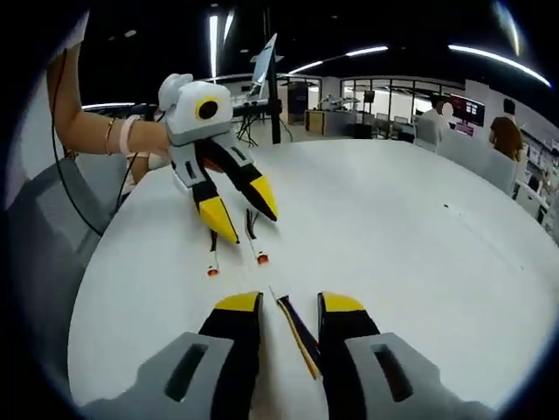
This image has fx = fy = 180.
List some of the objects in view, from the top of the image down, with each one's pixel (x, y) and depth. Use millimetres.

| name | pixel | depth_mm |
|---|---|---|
| monitor | [369, 95] | 3629 |
| gray chair | [427, 136] | 1492 |

